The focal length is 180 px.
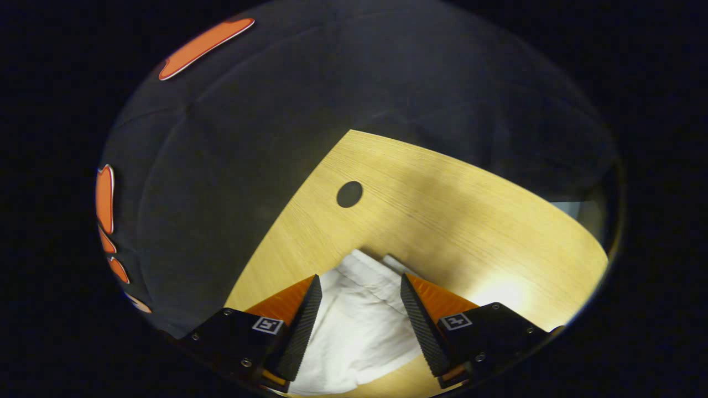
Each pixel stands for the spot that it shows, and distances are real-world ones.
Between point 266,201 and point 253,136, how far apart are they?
167mm

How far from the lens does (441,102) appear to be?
14.73 inches

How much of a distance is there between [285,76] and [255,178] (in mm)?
260

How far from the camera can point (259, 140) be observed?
0.30 meters

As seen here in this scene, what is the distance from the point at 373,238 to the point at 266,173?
10.48 inches

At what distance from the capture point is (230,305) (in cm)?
36.0

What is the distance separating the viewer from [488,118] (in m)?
0.36

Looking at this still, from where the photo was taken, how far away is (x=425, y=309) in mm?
82

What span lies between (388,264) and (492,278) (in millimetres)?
136

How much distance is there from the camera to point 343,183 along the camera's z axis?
33.7 cm

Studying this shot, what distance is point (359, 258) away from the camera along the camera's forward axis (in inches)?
7.92

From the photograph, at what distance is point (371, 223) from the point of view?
26.6 centimetres

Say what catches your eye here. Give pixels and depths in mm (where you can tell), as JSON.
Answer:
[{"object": "table", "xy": [470, 210], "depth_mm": 200}, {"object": "trousers", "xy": [359, 326]}]

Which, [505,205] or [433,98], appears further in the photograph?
[433,98]

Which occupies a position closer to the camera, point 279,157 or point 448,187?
point 448,187

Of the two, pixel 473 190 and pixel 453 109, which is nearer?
pixel 473 190

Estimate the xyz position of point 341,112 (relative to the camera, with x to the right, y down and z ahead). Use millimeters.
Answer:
(-34, -250, 377)

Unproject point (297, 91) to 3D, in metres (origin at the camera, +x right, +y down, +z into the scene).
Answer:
(-0.122, -0.268, 0.289)
